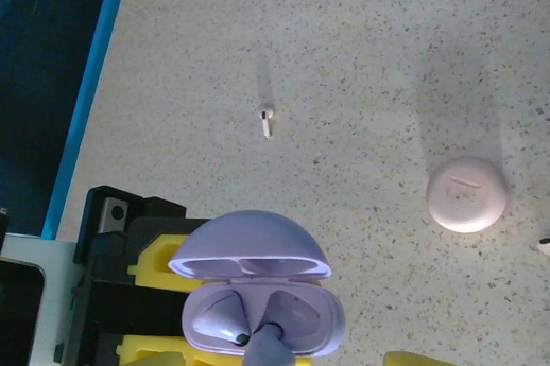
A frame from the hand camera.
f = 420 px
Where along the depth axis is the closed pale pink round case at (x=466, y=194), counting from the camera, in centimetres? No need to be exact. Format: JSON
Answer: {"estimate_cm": 26}
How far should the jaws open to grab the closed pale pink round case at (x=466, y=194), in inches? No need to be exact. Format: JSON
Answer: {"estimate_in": 2}
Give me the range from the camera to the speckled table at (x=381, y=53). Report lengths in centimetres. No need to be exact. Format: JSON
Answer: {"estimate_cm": 34}
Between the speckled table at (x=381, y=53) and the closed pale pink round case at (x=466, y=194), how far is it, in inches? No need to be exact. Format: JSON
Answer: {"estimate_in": 6}
